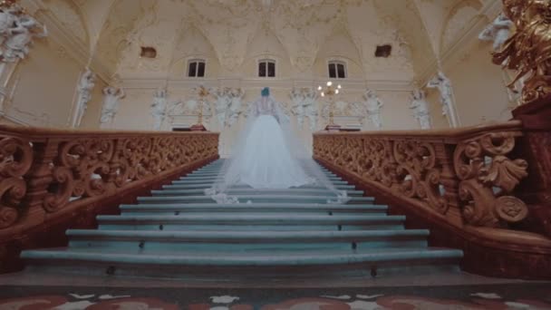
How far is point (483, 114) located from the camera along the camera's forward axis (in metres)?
7.27

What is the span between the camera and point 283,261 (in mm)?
1268

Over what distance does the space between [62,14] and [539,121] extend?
12732mm

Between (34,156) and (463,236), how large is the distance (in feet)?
9.97

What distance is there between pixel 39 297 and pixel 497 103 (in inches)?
404

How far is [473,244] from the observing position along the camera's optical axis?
52.2 inches

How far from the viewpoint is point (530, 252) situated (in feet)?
3.74

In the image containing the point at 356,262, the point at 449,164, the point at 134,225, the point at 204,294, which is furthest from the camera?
the point at 134,225

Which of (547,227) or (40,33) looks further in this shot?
(40,33)

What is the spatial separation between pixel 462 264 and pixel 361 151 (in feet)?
6.49

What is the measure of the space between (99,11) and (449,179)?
13193 millimetres

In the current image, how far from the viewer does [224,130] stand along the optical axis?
10242 millimetres

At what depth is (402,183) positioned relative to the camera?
218 cm

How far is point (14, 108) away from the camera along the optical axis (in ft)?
21.2

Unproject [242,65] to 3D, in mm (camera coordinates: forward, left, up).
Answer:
(11188, 1731, 4672)

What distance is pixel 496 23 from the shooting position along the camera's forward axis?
20.4 ft

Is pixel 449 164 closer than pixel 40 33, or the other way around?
pixel 449 164

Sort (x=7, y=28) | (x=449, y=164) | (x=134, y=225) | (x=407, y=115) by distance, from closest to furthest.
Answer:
(x=449, y=164), (x=134, y=225), (x=7, y=28), (x=407, y=115)

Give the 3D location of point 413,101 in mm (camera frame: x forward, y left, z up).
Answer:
(10664, -6894, 2690)

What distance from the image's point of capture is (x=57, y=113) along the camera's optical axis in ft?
26.2

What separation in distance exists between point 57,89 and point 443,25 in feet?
50.9

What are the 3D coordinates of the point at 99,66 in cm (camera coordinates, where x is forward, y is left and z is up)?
(971, 801, 401)

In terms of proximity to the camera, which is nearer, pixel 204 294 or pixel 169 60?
pixel 204 294
